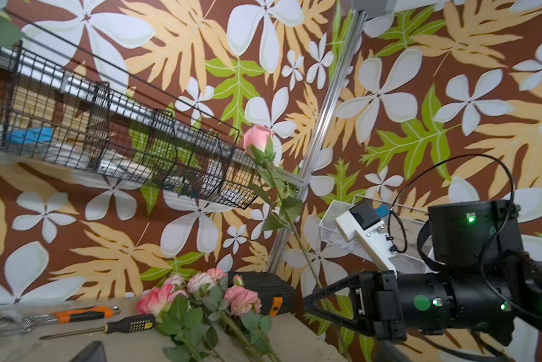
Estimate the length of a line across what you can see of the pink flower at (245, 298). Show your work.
Actual size ≈ 8.0 cm
Opposite edges: (226, 301), (258, 297)
Size in pixels = sqrt((258 - 226)^2 + (301 - 297)^2) = 32 px
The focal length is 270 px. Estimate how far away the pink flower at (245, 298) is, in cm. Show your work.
Depth = focal length * actual size / size in pixels = 270 * 8.0 / 32 = 67.5 cm
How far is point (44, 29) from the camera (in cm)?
41.6
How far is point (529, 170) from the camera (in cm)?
56.4
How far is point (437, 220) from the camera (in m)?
0.295
